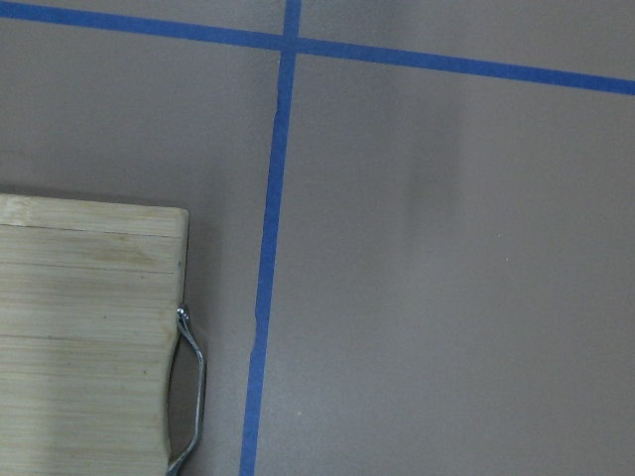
Q1. Is the spot at pixel (160, 249) less than 18 cm out from the lens?
Options: No | Yes
A1. No

Q2. Along the viewing direction, how far away is the spot at pixel (397, 374)?
Options: 7 cm | 15 cm | 32 cm
A2. 32 cm

Q3. depth from camera for the spot at pixel (310, 101)
Options: 31 cm | 9 cm | 20 cm | 13 cm
A3. 31 cm

Q4. Camera-to-spot at pixel (529, 128) range?
Options: 56 cm | 18 cm | 32 cm
A4. 32 cm

Q5. Has the spot at pixel (90, 94) got more than 38 cm of space between it and the camera?
Options: No | Yes
A5. No

Q6. Tell me how far it is between the spot at pixel (397, 374) and the spot at pixel (560, 353).
Options: 12 cm | 5 cm | 3 cm | 8 cm
A6. 12 cm

